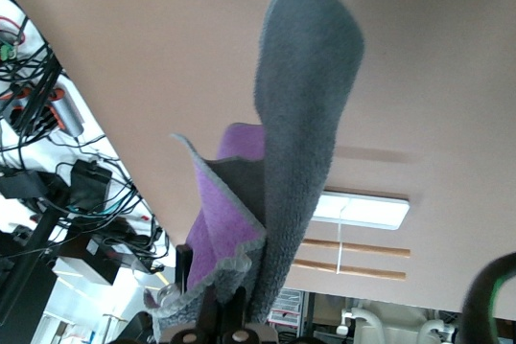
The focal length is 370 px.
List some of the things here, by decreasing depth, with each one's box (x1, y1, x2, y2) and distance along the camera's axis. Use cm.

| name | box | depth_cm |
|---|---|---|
| wooden slat | [293, 259, 407, 281] | 84.8 |
| black power adapter | [70, 160, 112, 213] | 83.5 |
| wooden slat | [303, 239, 410, 258] | 76.4 |
| rectangular ceiling light | [313, 192, 410, 230] | 63.9 |

